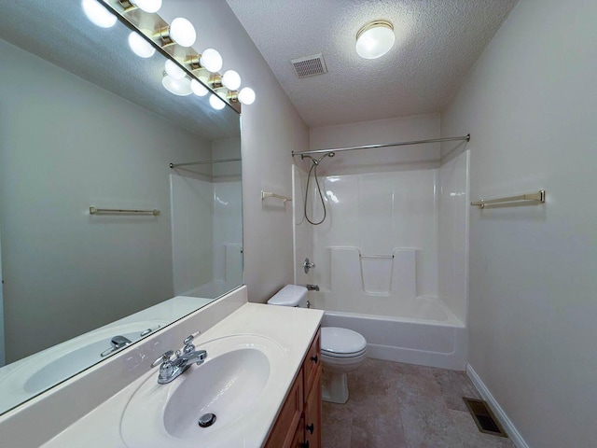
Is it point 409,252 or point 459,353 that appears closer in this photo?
point 459,353

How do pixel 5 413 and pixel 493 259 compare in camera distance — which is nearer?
pixel 5 413

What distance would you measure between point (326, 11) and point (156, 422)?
77.0 inches

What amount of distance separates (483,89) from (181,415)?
251 centimetres

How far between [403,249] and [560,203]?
5.62 ft

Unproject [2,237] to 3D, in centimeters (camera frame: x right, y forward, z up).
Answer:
(-68, 50, -3)

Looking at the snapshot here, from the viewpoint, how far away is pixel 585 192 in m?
0.86

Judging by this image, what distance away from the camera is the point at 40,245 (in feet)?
1.86

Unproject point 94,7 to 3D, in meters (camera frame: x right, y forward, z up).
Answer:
(-0.63, 0.67, 0.66)

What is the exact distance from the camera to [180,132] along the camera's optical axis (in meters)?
1.01

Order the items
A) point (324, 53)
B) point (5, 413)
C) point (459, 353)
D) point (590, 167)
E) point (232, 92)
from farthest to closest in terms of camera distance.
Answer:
point (459, 353) → point (324, 53) → point (232, 92) → point (590, 167) → point (5, 413)

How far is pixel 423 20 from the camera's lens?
1.34 meters

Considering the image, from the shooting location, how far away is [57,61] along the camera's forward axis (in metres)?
0.59

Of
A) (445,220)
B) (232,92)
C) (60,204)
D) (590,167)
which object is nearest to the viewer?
(60,204)

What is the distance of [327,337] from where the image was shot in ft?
5.66

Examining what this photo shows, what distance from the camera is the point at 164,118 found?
94cm

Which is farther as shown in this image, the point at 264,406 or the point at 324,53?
the point at 324,53

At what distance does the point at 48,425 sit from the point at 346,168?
2884 millimetres

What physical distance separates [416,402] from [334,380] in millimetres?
597

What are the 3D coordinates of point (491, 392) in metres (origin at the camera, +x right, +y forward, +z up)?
(1.35, 1.54, -1.18)

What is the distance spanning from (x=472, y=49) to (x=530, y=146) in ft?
3.07

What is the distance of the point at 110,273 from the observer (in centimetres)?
72

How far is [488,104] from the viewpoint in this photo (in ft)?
5.13
